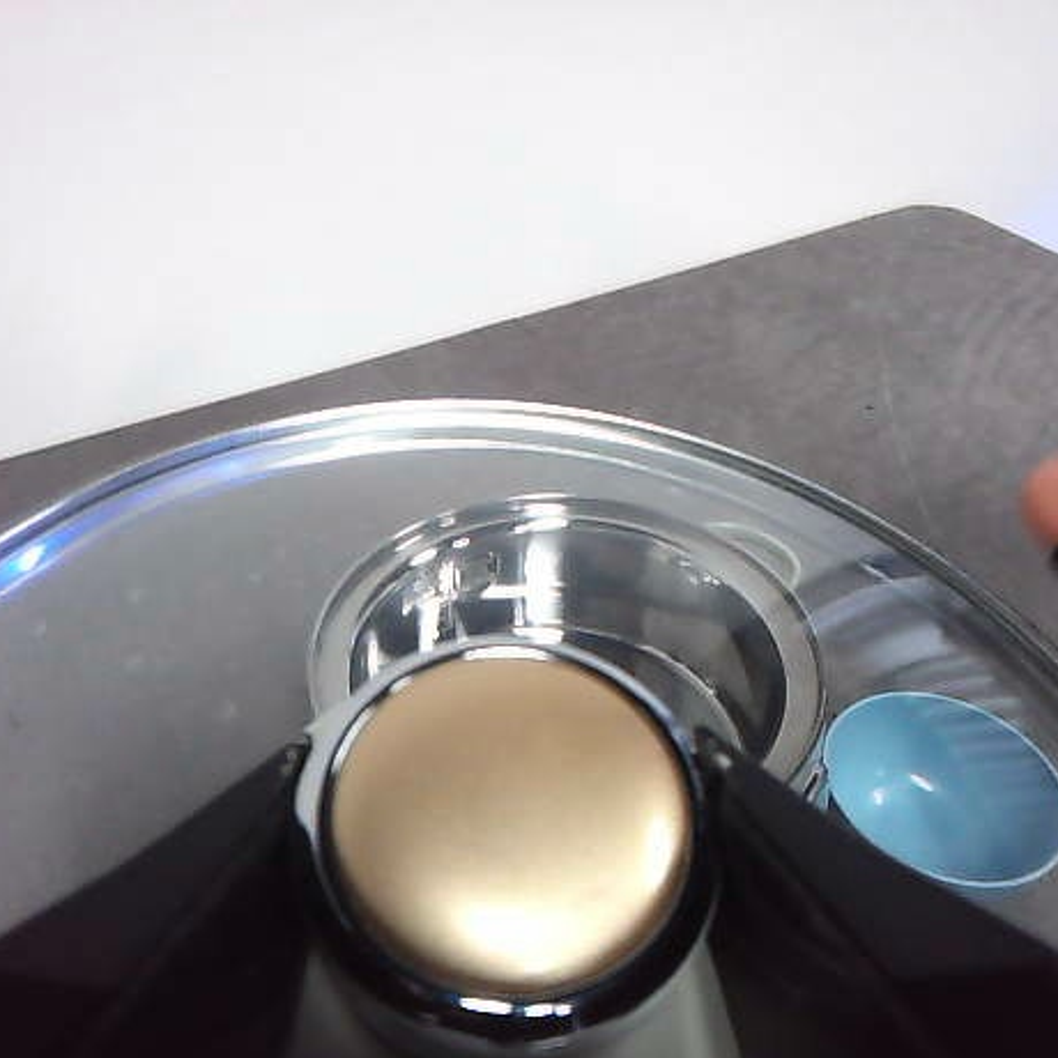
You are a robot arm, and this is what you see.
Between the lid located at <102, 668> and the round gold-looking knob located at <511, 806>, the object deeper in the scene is the lid.
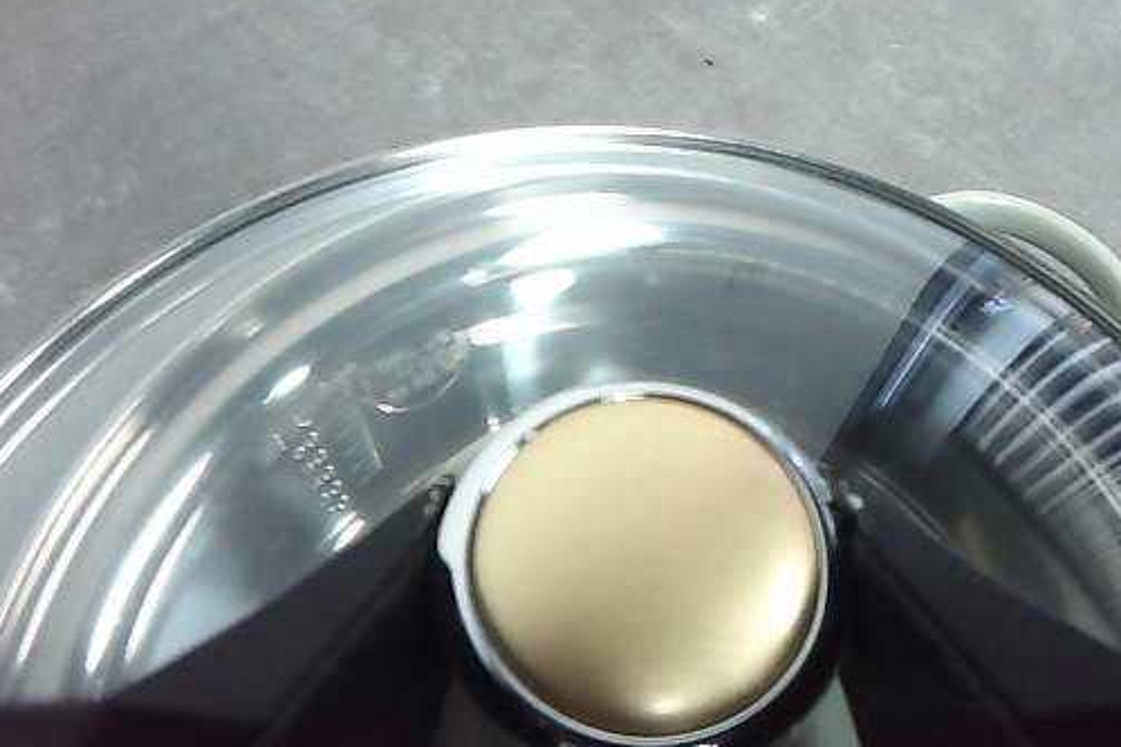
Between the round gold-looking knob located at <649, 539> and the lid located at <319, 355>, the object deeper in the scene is the lid.
